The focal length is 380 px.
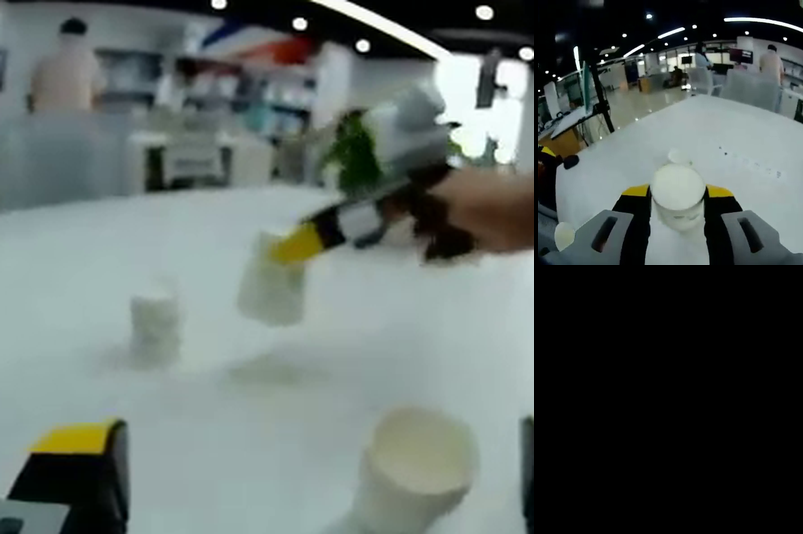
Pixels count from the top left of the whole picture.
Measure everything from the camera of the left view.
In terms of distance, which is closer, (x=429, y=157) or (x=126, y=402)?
(x=429, y=157)

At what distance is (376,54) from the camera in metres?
5.686

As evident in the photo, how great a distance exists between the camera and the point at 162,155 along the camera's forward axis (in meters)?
2.825

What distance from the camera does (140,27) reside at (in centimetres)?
421.6

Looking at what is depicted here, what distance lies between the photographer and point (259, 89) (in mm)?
3740

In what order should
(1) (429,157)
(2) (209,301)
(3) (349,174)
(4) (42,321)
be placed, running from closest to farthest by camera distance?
1. (1) (429,157)
2. (4) (42,321)
3. (2) (209,301)
4. (3) (349,174)

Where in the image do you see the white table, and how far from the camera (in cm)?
(6, 340), 39.8 cm

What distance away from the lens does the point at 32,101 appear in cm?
198.8

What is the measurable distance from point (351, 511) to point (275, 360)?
0.691ft

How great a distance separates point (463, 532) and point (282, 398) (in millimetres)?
221

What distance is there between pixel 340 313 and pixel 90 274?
41.3cm

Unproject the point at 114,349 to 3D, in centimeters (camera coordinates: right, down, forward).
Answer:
(-18.3, 9.7, 42.2)

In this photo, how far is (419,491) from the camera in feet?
0.536

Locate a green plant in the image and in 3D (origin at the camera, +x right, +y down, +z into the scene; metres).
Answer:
[351, 152], at (0.185, -0.257, 0.812)

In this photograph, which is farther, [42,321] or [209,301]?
[209,301]

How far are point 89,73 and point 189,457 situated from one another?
2.558 metres

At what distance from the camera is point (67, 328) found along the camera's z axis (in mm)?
448

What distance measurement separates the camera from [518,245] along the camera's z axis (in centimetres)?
26.5

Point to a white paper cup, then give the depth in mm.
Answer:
[416,470], 179 mm

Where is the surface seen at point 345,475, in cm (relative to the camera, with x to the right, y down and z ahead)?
(6.2, 17.8, 28.6)
